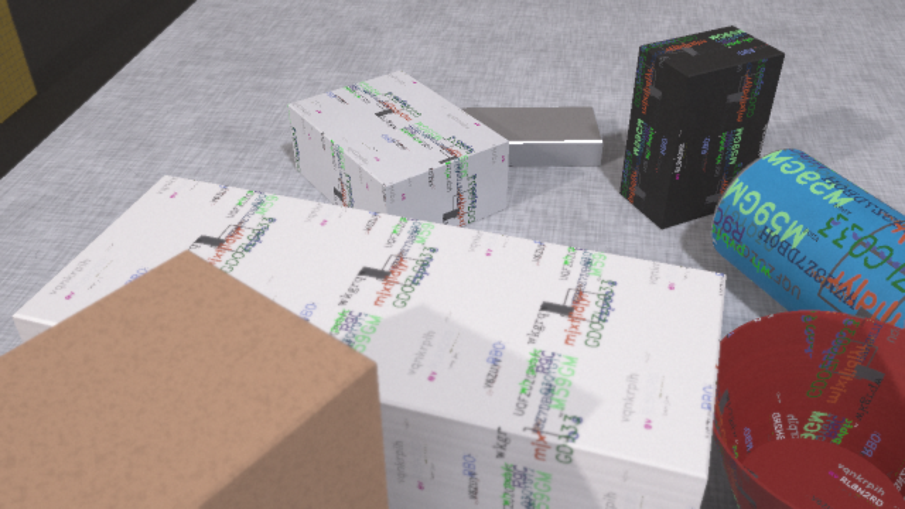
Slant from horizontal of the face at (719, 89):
90°
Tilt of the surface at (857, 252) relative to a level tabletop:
38°
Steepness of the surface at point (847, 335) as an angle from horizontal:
69°
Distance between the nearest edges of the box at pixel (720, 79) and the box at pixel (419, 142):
70mm
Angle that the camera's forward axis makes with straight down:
53°
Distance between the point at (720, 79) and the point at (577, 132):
116mm
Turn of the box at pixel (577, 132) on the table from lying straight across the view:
0°
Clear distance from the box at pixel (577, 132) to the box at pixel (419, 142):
6mm
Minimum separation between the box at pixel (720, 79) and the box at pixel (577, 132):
32mm
